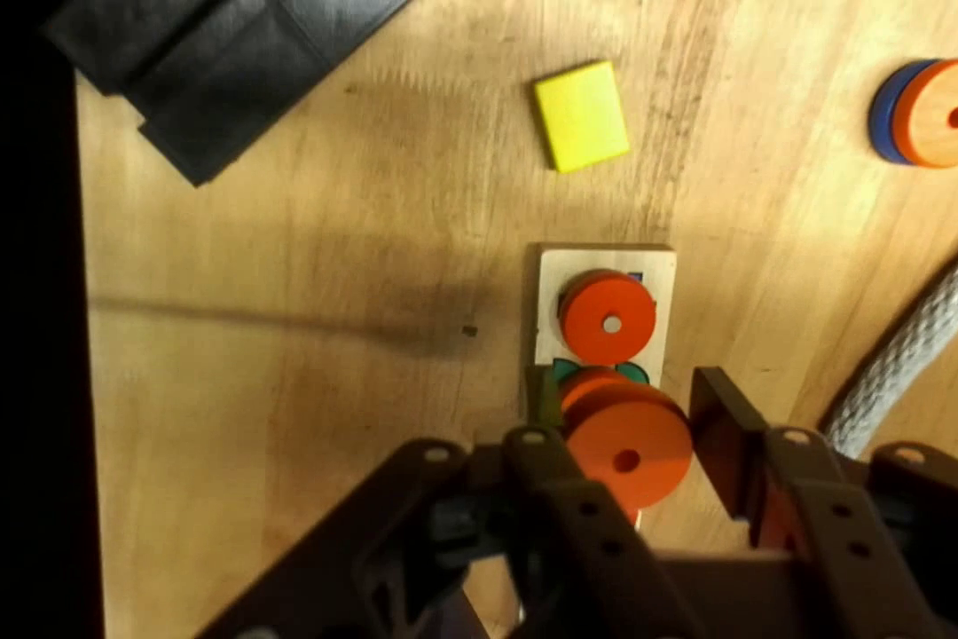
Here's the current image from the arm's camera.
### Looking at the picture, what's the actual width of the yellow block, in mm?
29

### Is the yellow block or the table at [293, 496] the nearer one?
yellow block

